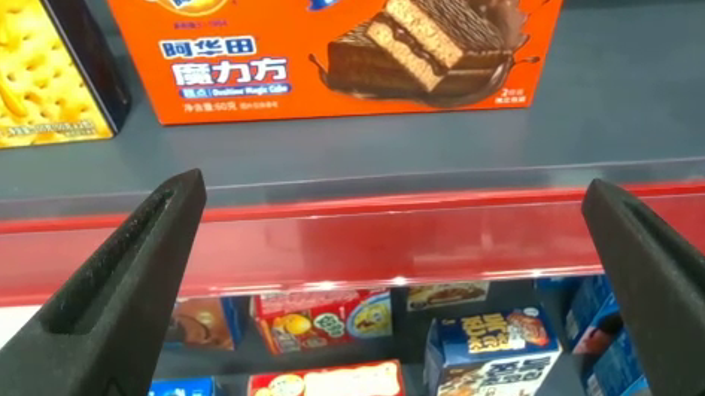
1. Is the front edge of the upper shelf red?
Yes, the front edge of the upper shelf is red.
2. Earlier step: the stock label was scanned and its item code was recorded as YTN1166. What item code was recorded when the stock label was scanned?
The recorded item code was YTN1166.
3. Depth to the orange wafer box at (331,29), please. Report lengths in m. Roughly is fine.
about 0.20 m
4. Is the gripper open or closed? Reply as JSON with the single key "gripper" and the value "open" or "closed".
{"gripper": "open"}
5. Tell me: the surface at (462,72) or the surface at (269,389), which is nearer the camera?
the surface at (462,72)
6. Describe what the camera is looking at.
The camera faces store-style shelves holding packaged snacks. An orange box with Chinese writing and a yellow package with a cracker picture sit on the upper shelf, and several smaller boxes in red and blue are below. Two dark gripper fingers reach in from the sides.
